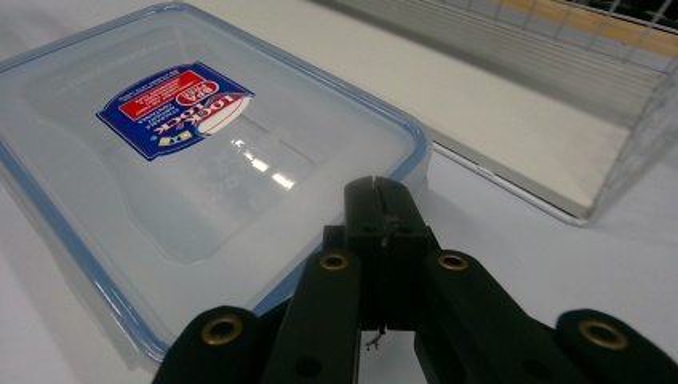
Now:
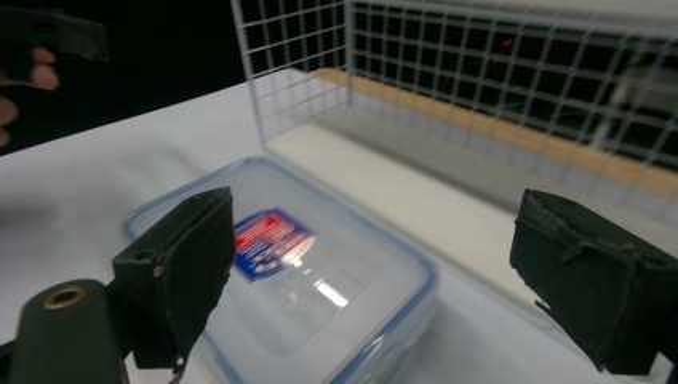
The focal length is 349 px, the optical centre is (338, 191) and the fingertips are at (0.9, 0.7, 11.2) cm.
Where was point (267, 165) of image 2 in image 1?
[189, 13]
